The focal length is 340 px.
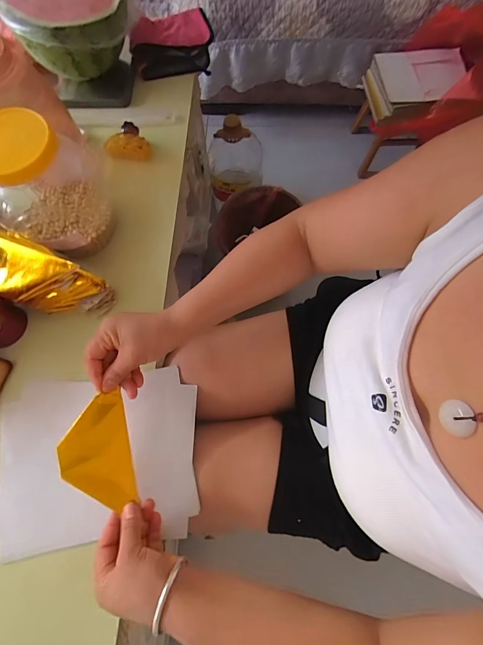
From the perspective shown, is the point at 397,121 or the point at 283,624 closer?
the point at 283,624

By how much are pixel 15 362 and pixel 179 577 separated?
36.6 cm

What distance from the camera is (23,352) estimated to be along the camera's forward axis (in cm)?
50.6

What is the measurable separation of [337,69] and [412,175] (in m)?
1.025

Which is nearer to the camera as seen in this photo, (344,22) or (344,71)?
(344,22)

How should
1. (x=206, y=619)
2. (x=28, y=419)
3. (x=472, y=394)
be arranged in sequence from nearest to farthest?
1. (x=472, y=394)
2. (x=206, y=619)
3. (x=28, y=419)

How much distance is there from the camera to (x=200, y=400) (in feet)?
1.596

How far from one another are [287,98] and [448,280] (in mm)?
1190

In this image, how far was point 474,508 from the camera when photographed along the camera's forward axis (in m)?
0.223

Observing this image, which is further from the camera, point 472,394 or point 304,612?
point 304,612

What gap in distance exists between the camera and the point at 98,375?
0.400m

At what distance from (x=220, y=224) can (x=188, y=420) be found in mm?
538

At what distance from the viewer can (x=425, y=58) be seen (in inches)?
36.74

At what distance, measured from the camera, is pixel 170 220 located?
572 mm

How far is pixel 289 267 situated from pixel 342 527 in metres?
0.349

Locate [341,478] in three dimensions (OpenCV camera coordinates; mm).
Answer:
(99, 152, 334)

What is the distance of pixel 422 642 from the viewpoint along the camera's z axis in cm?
28.6

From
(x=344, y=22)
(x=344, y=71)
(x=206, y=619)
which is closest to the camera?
(x=206, y=619)

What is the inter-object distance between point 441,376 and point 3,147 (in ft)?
1.601

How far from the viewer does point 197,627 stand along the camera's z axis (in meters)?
0.321

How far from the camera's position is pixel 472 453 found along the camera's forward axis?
227 millimetres

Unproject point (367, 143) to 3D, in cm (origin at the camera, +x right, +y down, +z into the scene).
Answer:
(46.7, -66.3, 122.5)

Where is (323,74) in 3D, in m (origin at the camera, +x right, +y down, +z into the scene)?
(0.264, -0.790, 1.050)
